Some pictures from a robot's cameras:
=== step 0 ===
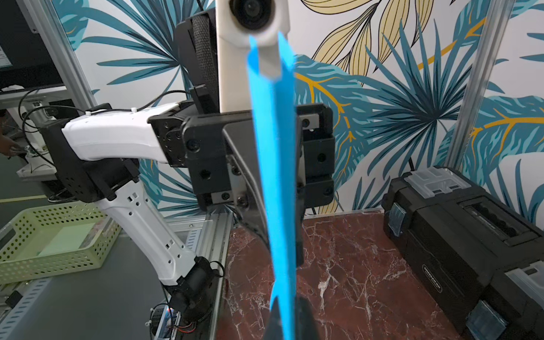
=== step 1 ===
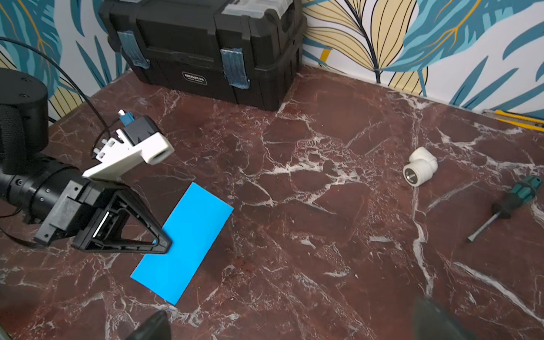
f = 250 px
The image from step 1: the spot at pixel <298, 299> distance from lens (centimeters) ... 35.2
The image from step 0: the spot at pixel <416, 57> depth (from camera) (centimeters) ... 60.7
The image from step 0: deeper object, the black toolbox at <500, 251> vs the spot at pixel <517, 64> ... spot at pixel <517, 64>
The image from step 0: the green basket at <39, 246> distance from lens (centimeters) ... 82.4
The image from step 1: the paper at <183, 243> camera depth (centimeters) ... 30.7
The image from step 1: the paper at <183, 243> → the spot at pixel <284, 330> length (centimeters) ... 17.3
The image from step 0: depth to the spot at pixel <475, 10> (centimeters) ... 55.3
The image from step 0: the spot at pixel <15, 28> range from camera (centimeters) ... 68.2
